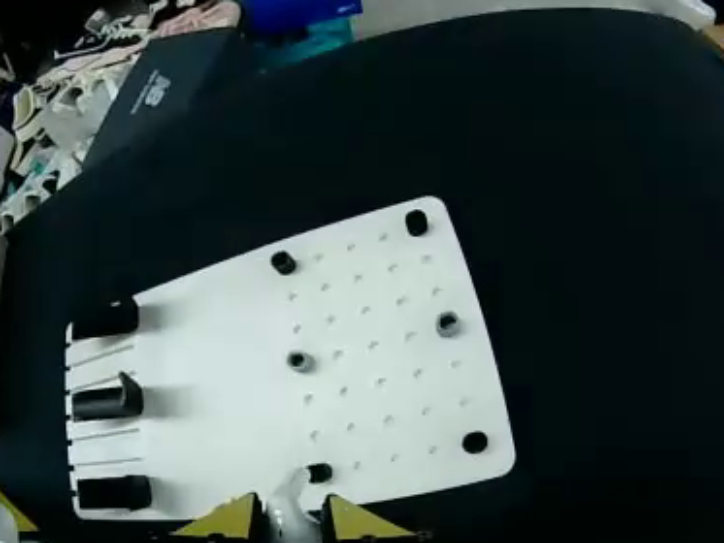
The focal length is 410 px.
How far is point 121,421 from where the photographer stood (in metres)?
0.227

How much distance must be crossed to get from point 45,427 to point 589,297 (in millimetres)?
411

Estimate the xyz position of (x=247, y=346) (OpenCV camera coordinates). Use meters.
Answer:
(-0.066, 0.043, 0.229)

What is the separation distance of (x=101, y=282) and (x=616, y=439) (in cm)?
37.9

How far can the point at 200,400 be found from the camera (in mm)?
222

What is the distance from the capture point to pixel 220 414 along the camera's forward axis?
216 millimetres

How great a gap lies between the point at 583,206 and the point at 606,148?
0.191 ft

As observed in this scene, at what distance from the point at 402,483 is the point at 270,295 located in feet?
0.428

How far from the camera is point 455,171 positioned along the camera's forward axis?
0.254 metres

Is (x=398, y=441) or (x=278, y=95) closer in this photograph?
(x=398, y=441)

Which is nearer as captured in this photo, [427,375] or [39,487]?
[427,375]

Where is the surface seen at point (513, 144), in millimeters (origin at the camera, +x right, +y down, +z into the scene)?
(103, -87, 254)

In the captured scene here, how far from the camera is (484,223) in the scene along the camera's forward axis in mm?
236

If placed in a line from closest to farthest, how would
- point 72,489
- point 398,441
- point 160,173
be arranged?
point 398,441
point 72,489
point 160,173

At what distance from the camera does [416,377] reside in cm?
20.4

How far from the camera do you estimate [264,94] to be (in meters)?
0.327

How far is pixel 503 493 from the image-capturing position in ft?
0.581
